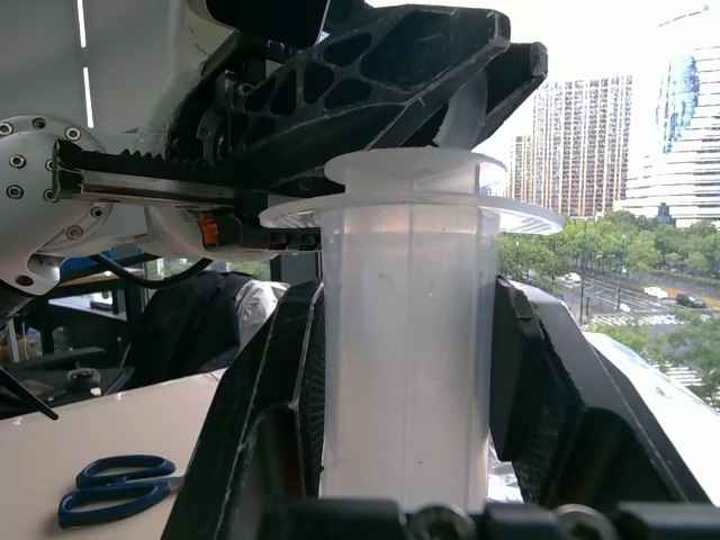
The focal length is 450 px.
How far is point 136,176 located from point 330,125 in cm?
4.7

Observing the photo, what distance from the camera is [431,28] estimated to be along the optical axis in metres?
0.080

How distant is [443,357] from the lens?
0.080m

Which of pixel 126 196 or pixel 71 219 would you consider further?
pixel 71 219

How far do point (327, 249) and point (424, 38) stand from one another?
0.043m

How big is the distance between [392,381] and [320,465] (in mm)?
19

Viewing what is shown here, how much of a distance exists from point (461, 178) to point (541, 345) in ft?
0.107

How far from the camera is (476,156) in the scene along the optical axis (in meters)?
0.081

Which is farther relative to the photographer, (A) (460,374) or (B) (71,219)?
(B) (71,219)

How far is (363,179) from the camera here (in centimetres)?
8.4

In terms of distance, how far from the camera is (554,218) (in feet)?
0.278

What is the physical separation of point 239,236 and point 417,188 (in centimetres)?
5.3

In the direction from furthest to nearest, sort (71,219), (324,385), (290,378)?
(71,219) > (324,385) > (290,378)

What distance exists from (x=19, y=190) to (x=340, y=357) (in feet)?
0.508

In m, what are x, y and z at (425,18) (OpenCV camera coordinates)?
(0.013, -0.046, 0.081)

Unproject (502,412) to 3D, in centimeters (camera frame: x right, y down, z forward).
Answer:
(2.6, 2.5, 7.7)

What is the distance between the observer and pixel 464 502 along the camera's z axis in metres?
0.085

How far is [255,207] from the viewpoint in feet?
0.353

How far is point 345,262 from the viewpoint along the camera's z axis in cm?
8.4

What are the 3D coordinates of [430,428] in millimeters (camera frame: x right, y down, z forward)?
(14, 29, 82)

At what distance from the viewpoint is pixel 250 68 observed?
0.117 meters

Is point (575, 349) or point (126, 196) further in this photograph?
point (126, 196)

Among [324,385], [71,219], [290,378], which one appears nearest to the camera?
[290,378]
